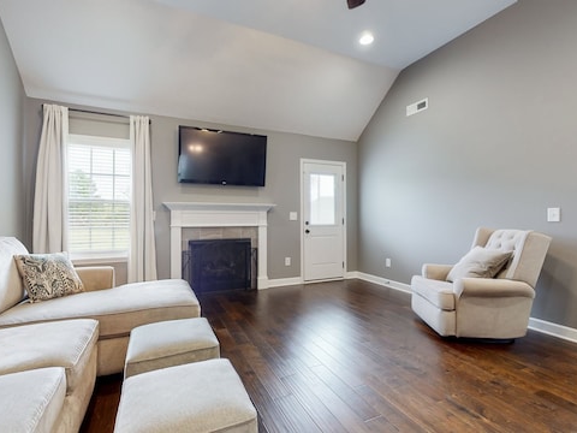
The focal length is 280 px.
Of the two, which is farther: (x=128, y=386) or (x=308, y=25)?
(x=308, y=25)

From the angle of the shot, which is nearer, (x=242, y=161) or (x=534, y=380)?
(x=534, y=380)

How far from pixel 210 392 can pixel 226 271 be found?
3290mm

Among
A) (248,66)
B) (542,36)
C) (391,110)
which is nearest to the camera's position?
(542,36)

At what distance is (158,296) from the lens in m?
2.14

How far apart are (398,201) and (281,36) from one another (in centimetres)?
286

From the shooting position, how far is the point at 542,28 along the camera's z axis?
2.90m

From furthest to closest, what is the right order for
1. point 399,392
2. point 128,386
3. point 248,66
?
1. point 248,66
2. point 399,392
3. point 128,386

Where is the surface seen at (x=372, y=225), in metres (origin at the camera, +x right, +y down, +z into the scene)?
(1.43, 0.16, 5.00)

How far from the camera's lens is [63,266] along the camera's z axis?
87.0 inches

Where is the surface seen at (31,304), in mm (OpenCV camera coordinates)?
(-1819, 625, 1897)

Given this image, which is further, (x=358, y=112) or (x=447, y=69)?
(x=358, y=112)

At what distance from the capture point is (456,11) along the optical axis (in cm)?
319

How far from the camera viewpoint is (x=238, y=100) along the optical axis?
4056 mm

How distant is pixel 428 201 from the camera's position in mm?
4024

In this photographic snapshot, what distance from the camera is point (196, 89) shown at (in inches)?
148

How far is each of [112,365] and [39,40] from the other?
3420mm

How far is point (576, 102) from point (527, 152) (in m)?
0.52

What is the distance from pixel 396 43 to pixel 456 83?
2.99 ft

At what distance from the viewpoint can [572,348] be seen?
8.29 feet

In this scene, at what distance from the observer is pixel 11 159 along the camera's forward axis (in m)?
2.89

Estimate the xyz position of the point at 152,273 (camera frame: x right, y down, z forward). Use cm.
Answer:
(-184, 77, 369)

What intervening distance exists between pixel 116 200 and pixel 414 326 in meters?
3.93
